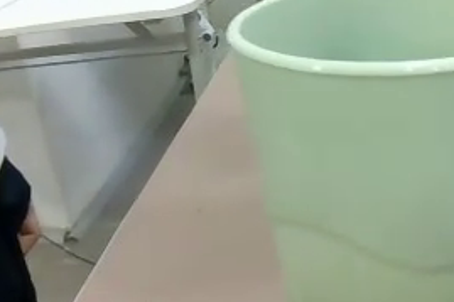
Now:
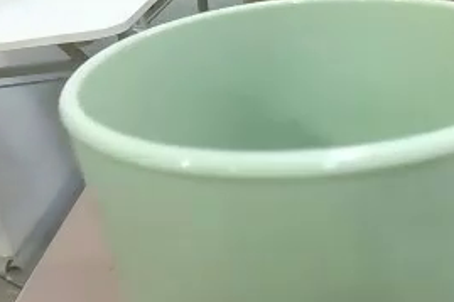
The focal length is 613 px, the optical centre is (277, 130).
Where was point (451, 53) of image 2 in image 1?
out of view
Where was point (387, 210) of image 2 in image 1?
out of view
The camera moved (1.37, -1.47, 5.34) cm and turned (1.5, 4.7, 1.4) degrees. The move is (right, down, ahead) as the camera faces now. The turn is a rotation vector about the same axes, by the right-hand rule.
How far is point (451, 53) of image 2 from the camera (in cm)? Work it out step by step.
Match in image 1: out of view, so can't triangulate
Depth by eye ≈ 11.8 cm
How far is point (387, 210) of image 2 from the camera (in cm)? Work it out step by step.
Match in image 1: out of view, so can't triangulate
Depth by eye ≈ 6.4 cm
